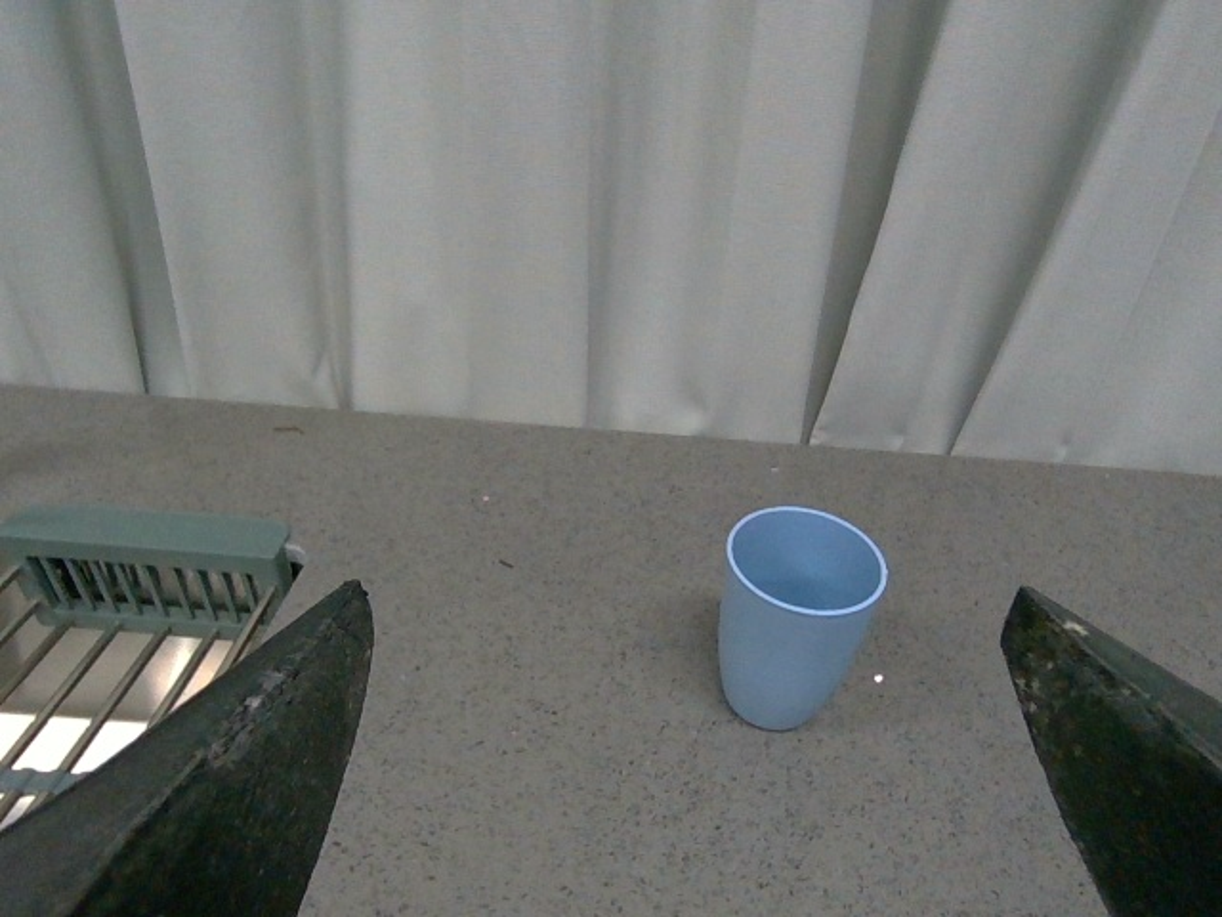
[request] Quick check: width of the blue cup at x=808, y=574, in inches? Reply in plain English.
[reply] Side to side, the width of the blue cup at x=808, y=574 is about 2.8 inches.
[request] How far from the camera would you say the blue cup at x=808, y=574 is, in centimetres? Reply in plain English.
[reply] Seen from the camera, the blue cup at x=808, y=574 lies at a depth of 41.6 centimetres.
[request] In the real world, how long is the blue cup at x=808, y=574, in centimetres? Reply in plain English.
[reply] Measured end to end, the blue cup at x=808, y=574 is approximately 11.6 centimetres.
